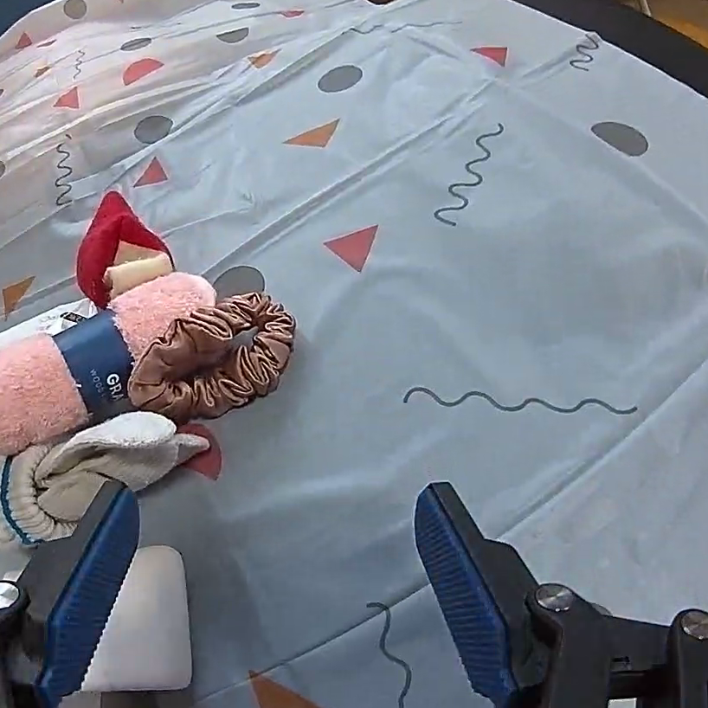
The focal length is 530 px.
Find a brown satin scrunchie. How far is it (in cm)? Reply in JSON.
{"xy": [219, 366], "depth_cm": 22.4}
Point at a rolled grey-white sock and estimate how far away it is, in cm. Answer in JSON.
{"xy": [72, 479], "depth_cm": 19.9}
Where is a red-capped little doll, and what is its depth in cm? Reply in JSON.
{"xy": [115, 249], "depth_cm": 26.4}
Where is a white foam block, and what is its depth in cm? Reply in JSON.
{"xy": [150, 617], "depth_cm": 17.8}
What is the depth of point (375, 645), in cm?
15.9
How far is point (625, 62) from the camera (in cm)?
23.9
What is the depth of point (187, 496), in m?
0.22
